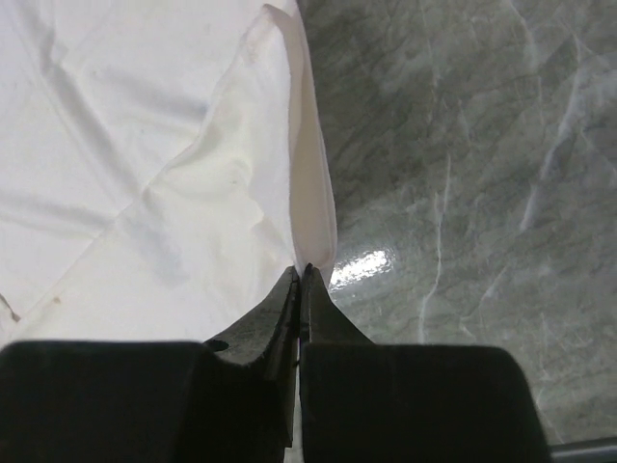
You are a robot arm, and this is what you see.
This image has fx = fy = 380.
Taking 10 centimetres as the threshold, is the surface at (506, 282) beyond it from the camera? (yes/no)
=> yes
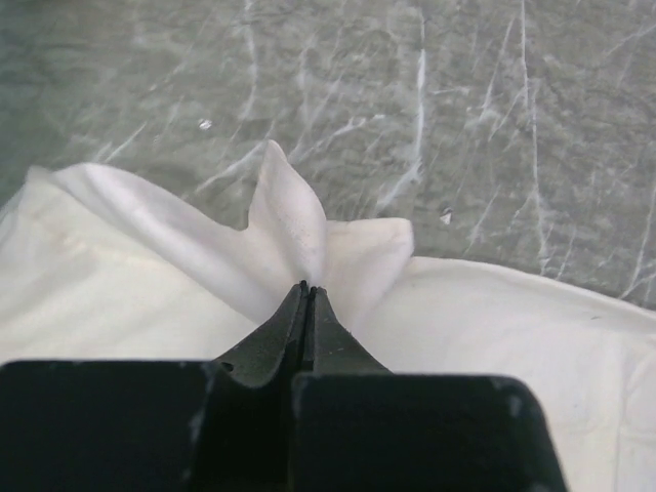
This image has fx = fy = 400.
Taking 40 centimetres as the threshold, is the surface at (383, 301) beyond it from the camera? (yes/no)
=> no
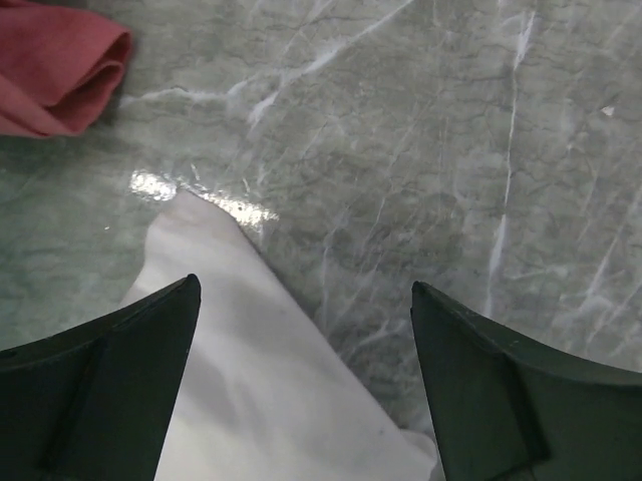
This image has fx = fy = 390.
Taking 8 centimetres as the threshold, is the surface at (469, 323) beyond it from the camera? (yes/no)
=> yes
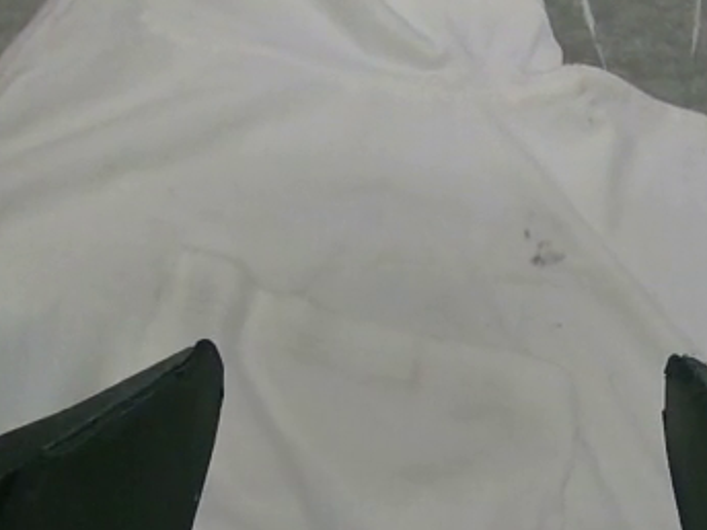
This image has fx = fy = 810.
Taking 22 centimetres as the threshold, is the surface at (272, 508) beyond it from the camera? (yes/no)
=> yes
